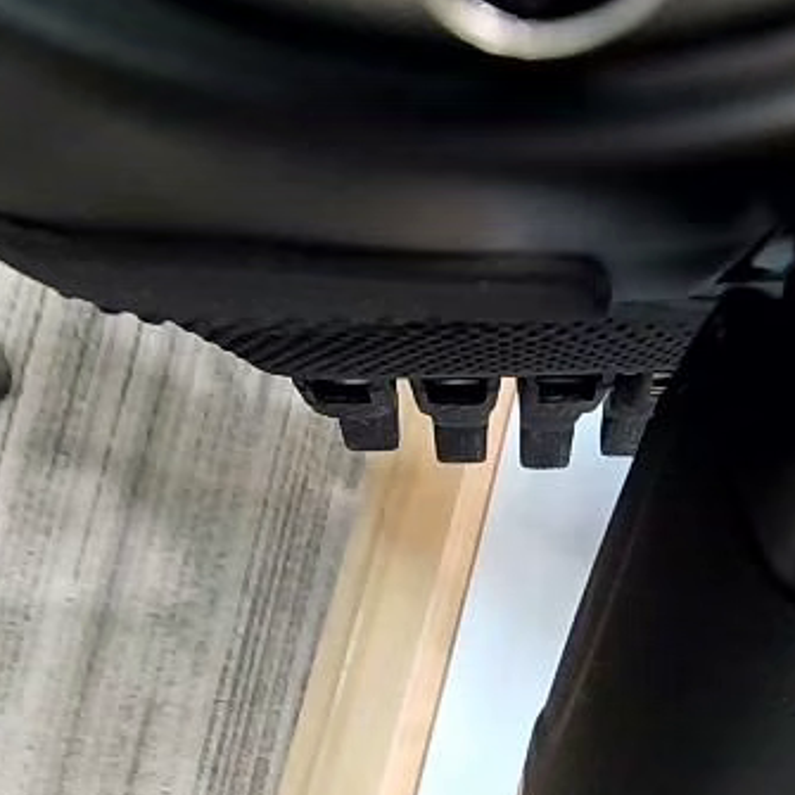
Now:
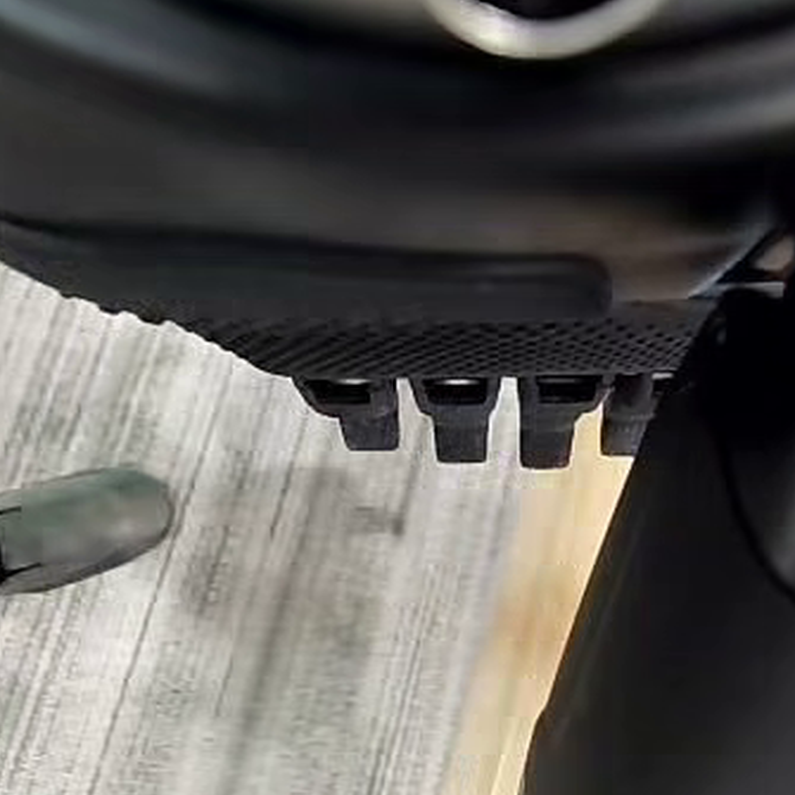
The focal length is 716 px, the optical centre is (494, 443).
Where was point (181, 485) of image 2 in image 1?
[18, 344]
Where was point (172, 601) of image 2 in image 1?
[18, 464]
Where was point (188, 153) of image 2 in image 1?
on the gripper
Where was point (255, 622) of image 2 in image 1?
[111, 486]
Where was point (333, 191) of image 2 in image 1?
on the gripper
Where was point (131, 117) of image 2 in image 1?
on the gripper
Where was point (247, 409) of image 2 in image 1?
hidden
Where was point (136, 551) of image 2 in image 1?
out of view
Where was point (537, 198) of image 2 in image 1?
on the gripper
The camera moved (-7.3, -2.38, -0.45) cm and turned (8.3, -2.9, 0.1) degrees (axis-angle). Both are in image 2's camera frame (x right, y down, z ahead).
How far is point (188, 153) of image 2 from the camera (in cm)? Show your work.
Same point in image 1: it moves with the camera, so can't triangulate
Depth ≈ 5.3 cm
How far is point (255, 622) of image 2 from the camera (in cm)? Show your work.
Same point in image 1: (111, 486)
Lens distortion: small
Without the rotation = (111, 486) rotated by (-8.3, 2.9, -0.1) degrees = (150, 590)
Parallax in x = 150 - 255 = -105 px
Pixels from centre = 150 - 494 = -344 px
Depth = (focal length * move right - pixels from centre * move ahead) / parallax = (716 * (-7.3) - (-344) * (-0.45)) / (-105) = (-5226.8 - 154.8) / (-105) = -5381.6 / (-105) = 51.3 cm
